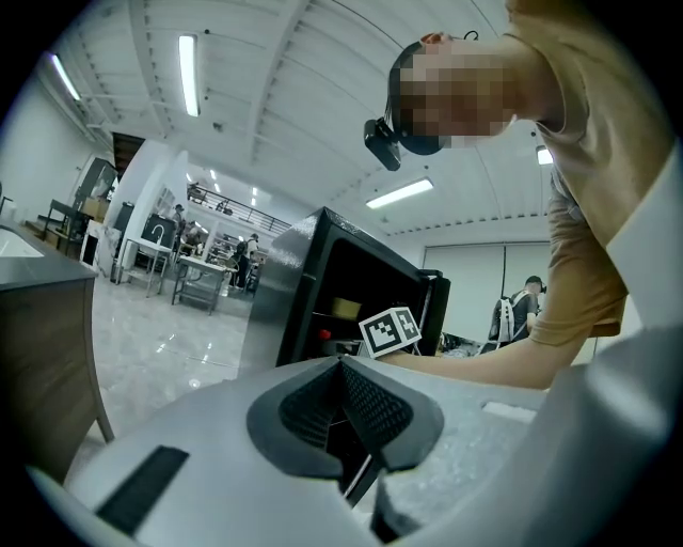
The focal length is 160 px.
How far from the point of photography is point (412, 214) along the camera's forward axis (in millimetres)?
3230

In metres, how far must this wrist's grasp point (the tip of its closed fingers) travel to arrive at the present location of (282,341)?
0.163

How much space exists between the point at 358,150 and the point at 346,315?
2.743 meters

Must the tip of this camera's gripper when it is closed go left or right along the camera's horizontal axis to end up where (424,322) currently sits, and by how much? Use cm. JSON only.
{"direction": "right", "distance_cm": 23.4}

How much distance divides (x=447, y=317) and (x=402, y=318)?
369.5 cm

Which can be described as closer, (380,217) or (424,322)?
(424,322)

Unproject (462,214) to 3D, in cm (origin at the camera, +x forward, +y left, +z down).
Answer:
(264.9, -246.7, -124.1)

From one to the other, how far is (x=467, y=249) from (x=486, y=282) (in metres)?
0.827

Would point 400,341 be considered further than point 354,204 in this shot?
No

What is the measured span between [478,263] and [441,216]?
128.7 cm

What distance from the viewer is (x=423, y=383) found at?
66 mm

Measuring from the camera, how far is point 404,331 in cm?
23.6

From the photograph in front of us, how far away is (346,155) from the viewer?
7.634ft

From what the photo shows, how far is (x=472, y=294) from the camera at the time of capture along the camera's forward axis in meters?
2.789

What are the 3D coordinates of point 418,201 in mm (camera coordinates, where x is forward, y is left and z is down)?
(2795, -1552, -1460)

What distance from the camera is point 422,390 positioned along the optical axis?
60 millimetres

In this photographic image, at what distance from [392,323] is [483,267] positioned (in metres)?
3.831

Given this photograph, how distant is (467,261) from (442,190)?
1.657 m

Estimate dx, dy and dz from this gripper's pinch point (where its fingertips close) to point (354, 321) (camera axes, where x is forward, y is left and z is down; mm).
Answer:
(367, -39, 83)

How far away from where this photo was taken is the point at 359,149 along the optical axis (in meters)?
2.148

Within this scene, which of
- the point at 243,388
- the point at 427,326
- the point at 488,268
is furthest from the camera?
the point at 488,268

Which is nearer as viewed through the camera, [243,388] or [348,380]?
[243,388]

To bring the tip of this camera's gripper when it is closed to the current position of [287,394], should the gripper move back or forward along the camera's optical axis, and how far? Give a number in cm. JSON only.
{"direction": "back", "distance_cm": 4.9}

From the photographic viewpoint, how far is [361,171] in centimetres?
259.6

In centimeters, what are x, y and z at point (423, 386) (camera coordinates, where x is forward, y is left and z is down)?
(6.3, -4.0, 5.3)

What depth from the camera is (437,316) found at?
414mm

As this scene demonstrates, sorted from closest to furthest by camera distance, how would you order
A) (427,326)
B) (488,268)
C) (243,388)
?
1. (243,388)
2. (427,326)
3. (488,268)
